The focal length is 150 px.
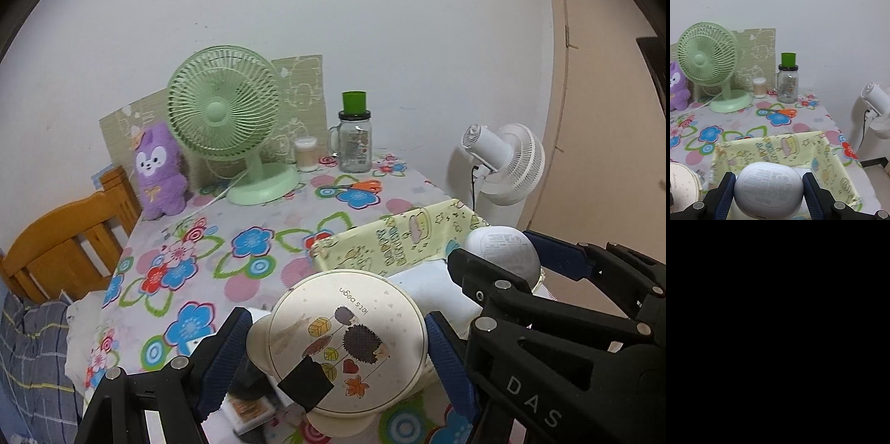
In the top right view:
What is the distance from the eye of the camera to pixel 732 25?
21.24 inches

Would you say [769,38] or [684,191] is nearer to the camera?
[684,191]

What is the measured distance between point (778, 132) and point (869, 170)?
1.177 metres

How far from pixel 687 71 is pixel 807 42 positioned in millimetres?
484

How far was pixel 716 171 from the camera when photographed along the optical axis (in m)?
0.197

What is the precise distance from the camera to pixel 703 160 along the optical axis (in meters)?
0.329

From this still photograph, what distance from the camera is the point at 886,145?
1.064m

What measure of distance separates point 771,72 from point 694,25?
1.263ft

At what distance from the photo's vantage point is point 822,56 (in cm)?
65.1

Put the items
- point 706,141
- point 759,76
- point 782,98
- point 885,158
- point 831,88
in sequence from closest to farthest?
point 706,141 → point 782,98 → point 759,76 → point 831,88 → point 885,158

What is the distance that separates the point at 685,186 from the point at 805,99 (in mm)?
561

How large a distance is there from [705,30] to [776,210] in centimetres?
45.3

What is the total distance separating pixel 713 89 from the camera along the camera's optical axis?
2.141ft

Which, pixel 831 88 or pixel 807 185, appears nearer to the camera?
pixel 807 185

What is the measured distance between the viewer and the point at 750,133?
426mm

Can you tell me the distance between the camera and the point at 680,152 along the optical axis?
1.138 feet

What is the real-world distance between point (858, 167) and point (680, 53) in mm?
601

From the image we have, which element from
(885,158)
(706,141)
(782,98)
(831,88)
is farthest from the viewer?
(885,158)

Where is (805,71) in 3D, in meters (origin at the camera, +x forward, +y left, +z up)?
(0.678, -0.114, 0.177)

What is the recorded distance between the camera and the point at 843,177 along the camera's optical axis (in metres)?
0.192

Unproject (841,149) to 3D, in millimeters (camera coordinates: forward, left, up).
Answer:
(371, -164, -99)

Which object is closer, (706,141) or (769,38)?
(706,141)

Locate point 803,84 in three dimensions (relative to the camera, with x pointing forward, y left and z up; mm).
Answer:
(707, -108, 123)
